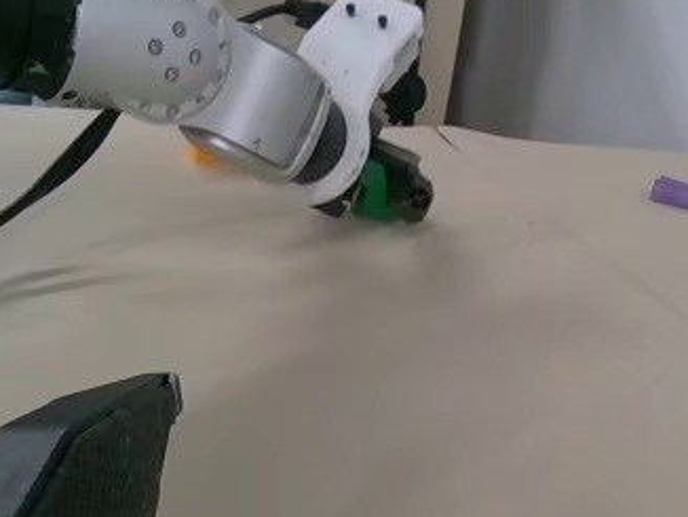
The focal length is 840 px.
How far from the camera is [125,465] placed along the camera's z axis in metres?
0.085

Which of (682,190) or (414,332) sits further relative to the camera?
(682,190)

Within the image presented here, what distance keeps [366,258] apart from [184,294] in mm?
115

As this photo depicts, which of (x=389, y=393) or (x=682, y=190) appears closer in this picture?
(x=389, y=393)

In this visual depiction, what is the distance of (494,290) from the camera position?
453 mm

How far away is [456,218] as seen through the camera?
1.847 feet

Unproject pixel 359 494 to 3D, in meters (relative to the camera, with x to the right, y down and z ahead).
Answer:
(0.005, 0.077, 0.267)

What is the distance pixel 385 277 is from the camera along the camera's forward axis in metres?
0.448

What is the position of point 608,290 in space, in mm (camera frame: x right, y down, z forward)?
(156, 18, 476)

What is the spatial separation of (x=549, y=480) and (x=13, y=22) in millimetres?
244

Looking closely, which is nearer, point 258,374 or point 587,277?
point 258,374

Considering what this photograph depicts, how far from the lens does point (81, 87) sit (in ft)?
1.076

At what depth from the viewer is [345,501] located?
0.263 meters

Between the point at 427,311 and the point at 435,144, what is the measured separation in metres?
0.366

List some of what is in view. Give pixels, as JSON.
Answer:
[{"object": "green cube", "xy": [372, 182]}]

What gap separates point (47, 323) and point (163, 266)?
0.079 metres

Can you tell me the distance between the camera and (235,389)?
0.325 meters

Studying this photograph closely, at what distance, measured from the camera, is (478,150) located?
2.471 ft
